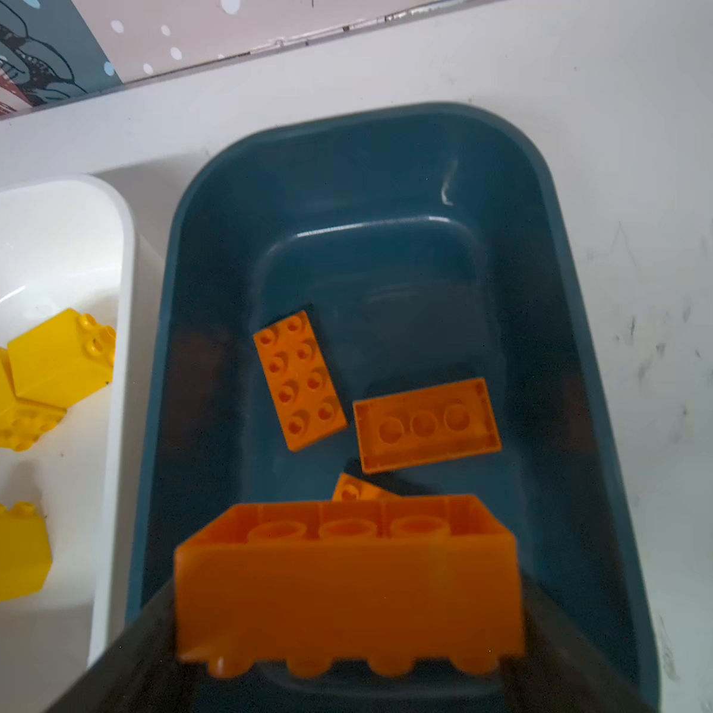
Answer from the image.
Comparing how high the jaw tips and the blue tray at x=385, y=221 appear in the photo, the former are lower.
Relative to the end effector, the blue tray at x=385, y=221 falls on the right.
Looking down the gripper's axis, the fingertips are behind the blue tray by 17.5 cm.
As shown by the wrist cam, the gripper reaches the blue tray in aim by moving up.
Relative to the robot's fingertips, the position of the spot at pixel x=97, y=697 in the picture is lower.
